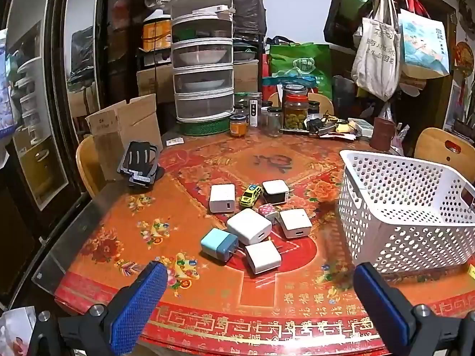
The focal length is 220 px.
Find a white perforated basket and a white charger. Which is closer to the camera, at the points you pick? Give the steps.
White perforated basket: pixel (409, 214), depth ≈ 40.4 cm
White charger: pixel (248, 224), depth ≈ 35.5 cm
Comparison: 35.5 < 40.4
Answer: white charger
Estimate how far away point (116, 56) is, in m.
0.894
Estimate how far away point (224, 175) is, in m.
0.558
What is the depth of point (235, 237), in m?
0.336
